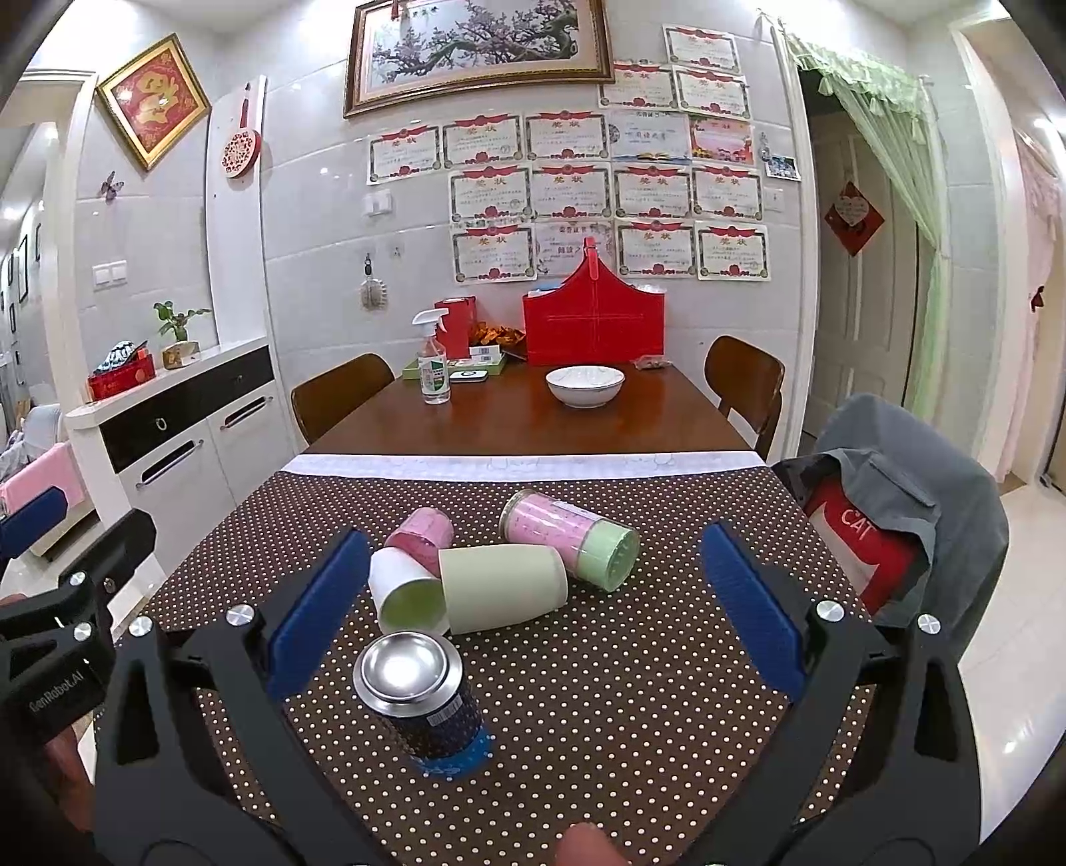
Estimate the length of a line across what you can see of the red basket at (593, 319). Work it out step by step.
Actual span ≈ 42.2 cm
Opposite edges: (522, 303), (664, 299)
Apparent span = √((664 − 522)² + (303 − 299)²) = 142 px
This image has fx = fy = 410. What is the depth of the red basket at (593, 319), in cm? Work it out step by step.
Distance = focal length × actual span ÷ apparent span = 410 × 42.2 ÷ 142 = 121.8 cm
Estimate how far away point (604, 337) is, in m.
1.194
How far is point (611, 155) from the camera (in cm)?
117.0
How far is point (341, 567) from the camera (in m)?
0.093
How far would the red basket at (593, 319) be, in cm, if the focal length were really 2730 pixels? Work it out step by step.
Distance = focal length × actual span ÷ apparent span = 2730 × 42.2 ÷ 142 = 811.3 cm
